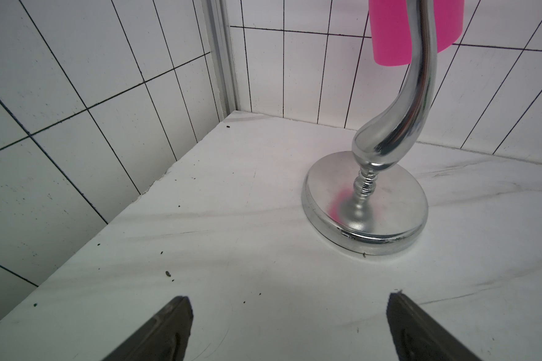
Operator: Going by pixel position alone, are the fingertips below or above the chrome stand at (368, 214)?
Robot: The fingertips appear below the chrome stand at (368, 214) in the camera image.
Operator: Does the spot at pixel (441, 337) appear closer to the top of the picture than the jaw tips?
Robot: No.
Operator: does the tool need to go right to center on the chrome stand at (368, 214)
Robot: yes
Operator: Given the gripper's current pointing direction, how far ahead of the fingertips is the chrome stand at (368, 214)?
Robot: Looks like 12.1 centimeters.
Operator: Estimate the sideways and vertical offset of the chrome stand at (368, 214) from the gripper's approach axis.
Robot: Shift 9.2 centimeters to the right and 3.7 centimeters down.
